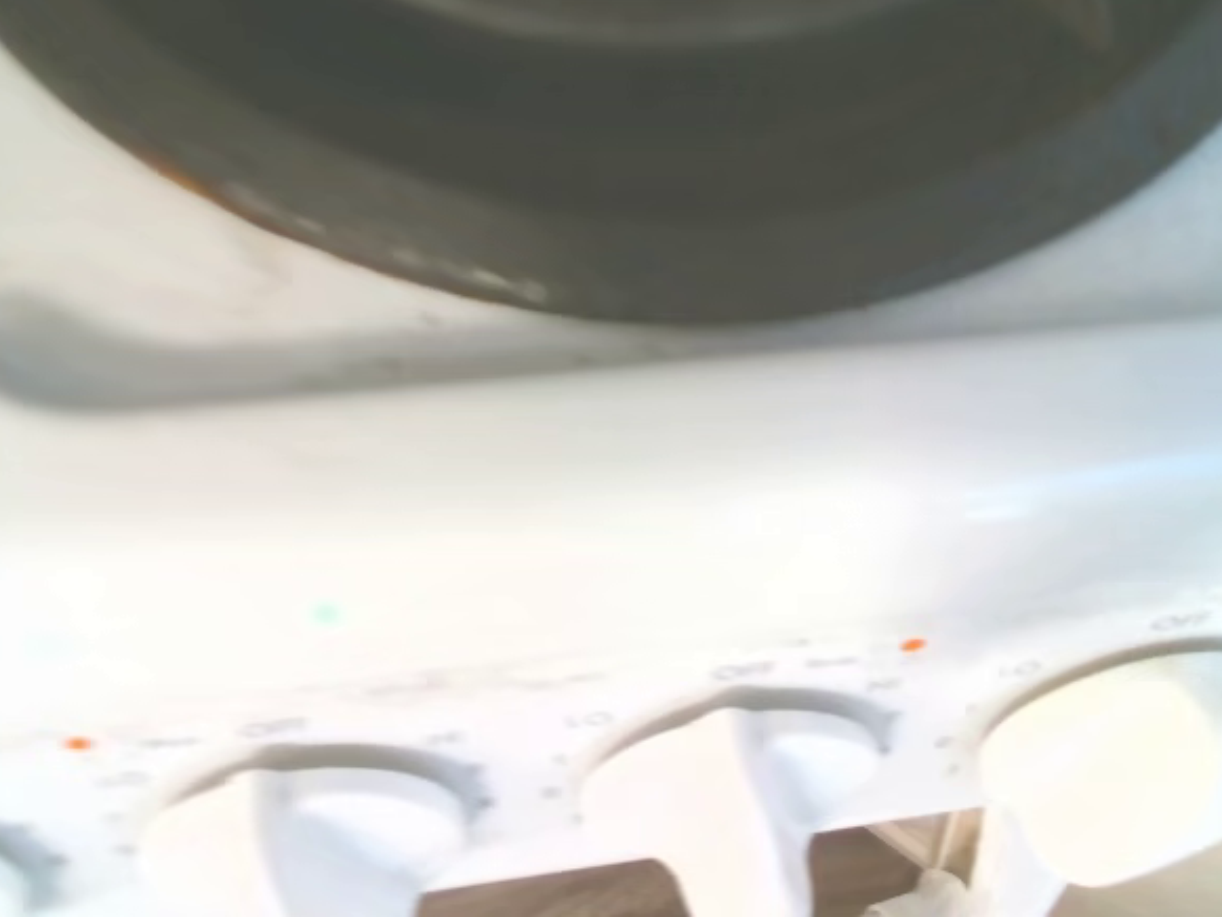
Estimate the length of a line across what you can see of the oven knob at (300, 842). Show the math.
True size ≈ 4.9 cm
Opposite edges: (141, 842), (463, 842)
Size in the image = 463 - 141 = 322 px
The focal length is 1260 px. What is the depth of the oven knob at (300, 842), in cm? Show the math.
Distance from the camera = focal length * true size / size in the image = 1260 * 4.9 / 322 = 19.2 cm
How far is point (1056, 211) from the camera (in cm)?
17.6
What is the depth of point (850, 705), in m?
0.201
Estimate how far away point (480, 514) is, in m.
0.158
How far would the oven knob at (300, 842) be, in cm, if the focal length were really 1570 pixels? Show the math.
Distance from the camera = focal length * true size / size in the image = 1570 * 4.9 / 322 = 23.9 cm
